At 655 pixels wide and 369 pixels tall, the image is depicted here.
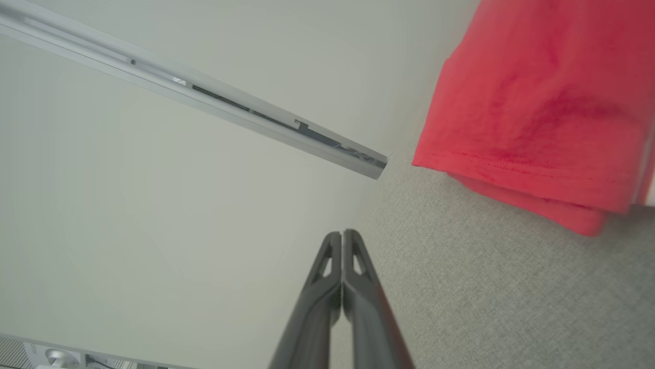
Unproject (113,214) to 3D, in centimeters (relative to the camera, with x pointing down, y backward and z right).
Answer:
(8.2, -78.9, -58.9)

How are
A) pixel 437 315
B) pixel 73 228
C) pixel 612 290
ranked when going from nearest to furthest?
pixel 612 290
pixel 437 315
pixel 73 228

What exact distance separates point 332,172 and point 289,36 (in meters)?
0.329

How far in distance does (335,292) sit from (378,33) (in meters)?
0.689

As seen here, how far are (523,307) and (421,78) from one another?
24.71 inches

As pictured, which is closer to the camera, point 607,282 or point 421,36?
point 607,282

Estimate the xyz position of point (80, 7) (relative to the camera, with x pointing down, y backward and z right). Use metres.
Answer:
(-0.364, -0.612, -0.508)

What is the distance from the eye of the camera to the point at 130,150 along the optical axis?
731 millimetres

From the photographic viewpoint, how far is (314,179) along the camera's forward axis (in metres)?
0.783

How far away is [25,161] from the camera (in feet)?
2.373

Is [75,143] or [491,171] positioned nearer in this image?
[491,171]

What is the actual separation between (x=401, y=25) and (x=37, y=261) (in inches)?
46.99

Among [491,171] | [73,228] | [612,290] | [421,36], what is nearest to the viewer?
[612,290]

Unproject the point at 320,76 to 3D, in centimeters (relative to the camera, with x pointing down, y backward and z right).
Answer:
(-25.0, -68.4, -1.6)

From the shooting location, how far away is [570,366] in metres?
0.125

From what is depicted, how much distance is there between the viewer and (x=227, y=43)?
65.1 cm

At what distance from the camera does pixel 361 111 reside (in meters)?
0.720

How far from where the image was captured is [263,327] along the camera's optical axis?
97.5 centimetres

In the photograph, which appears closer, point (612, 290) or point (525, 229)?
point (612, 290)

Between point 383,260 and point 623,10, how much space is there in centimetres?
26.3

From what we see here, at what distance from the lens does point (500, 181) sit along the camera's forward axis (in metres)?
0.167

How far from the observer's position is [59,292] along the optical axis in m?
0.868

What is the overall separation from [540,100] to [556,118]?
0.045 ft
